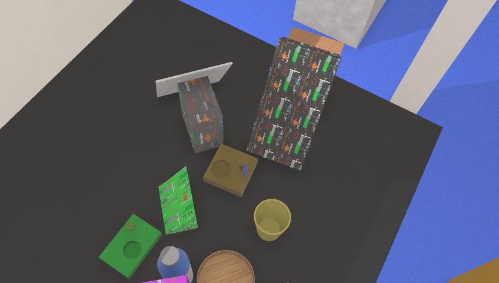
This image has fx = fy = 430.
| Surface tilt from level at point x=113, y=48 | 0° |
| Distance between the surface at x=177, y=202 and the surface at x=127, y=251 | 13.3 centimetres |
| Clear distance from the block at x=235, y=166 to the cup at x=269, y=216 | 6.1 centimetres |
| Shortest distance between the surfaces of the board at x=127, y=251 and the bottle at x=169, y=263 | 5.3 centimetres |
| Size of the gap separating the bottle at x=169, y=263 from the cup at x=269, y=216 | 13.8 centimetres |
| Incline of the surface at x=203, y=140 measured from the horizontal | 90° |
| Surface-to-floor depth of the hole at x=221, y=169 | 0.7 centimetres |
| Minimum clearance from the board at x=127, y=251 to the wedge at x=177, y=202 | 0.7 centimetres |
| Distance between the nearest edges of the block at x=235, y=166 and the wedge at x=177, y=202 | 3.0 centimetres |
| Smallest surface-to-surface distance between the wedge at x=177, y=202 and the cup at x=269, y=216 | 11.0 centimetres |
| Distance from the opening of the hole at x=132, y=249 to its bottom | 1.1 centimetres |
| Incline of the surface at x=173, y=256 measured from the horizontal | 0° |
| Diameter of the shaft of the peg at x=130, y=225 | 1.7 centimetres |
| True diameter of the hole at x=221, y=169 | 4.4 centimetres |
